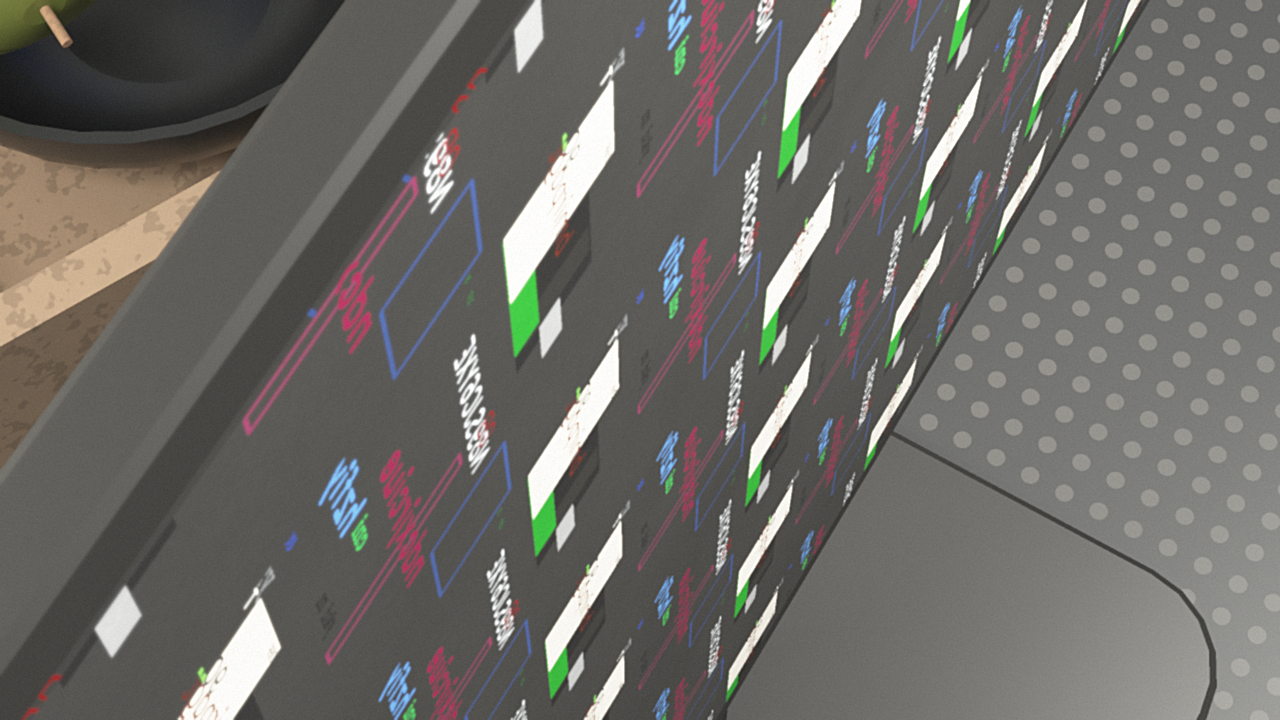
**Question:** State how much farther from the camera the spot at pixel x=1075, y=80 is than the spot at pixel x=529, y=477. Report lengths in metres.
**Answer:** 0.245 m

**Question:** Depth reading at the spot at pixel x=1111, y=82, in metres?
**Answer:** 0.678 m

**Question:** Please tell me the depth of the spot at pixel x=1217, y=241 as seen from the camera. Report lengths in metres.
**Answer:** 0.660 m

**Question:** Camera-to-spot at pixel x=890, y=609 range, in metres?
**Answer:** 0.612 m

**Question:** Next, the distance between the spot at pixel x=1111, y=82 and the spot at pixel x=1217, y=241. Report lengths in metres.
**Answer:** 0.050 m

**Question:** Which is closest to the camera between the spot at pixel x=808, y=242 and the spot at pixel x=656, y=697?
**Answer:** The spot at pixel x=808, y=242

